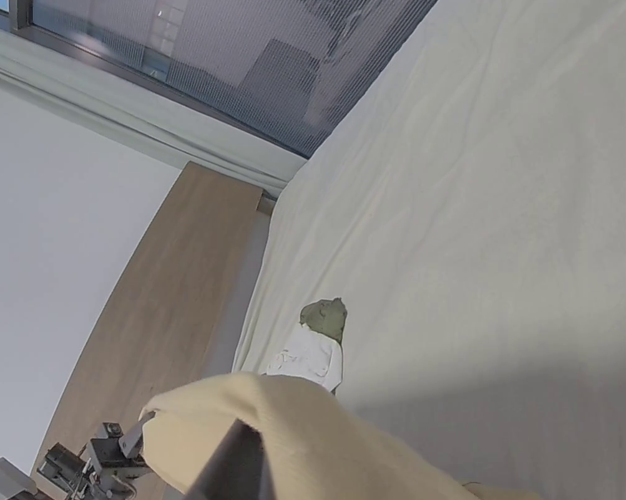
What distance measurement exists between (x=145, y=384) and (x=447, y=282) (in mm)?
961

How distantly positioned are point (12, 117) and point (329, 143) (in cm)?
151.5

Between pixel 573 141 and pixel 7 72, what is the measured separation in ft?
6.332

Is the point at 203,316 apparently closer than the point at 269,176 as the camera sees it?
Yes

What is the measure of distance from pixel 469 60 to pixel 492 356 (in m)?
0.511

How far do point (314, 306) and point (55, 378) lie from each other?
35.55 inches

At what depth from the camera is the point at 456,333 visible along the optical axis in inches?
14.03

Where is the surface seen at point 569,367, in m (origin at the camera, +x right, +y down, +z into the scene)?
(0.214, 0.102, 0.226)

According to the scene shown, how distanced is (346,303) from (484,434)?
353mm

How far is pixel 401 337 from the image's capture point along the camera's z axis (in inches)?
17.33

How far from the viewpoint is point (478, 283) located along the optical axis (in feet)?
1.164

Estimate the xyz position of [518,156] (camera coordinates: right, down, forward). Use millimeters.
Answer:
(256, -109, 354)

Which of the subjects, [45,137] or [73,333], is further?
[45,137]

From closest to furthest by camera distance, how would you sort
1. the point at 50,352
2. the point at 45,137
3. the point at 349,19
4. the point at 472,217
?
1. the point at 472,217
2. the point at 50,352
3. the point at 349,19
4. the point at 45,137

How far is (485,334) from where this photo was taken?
0.321m

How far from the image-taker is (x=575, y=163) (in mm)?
277

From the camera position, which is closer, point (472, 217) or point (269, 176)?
point (472, 217)

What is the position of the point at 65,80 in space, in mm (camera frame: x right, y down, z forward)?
(-1045, -699, 1026)

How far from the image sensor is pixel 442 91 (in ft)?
1.833

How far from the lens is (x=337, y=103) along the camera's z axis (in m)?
1.306

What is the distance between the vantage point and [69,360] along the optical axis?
88.8cm

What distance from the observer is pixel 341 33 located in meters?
1.045

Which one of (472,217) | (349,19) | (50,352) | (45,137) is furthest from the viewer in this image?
(45,137)
